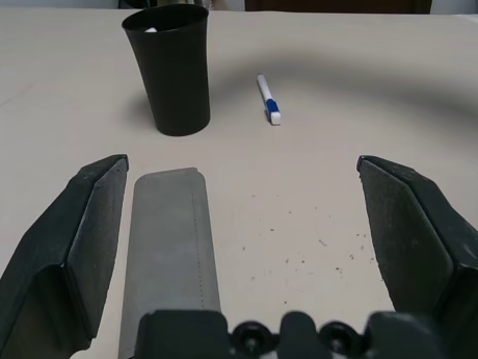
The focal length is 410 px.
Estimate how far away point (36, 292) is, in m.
0.074
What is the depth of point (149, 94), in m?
0.401
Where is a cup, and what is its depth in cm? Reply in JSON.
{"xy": [170, 54], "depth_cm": 36.0}
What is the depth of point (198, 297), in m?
0.235
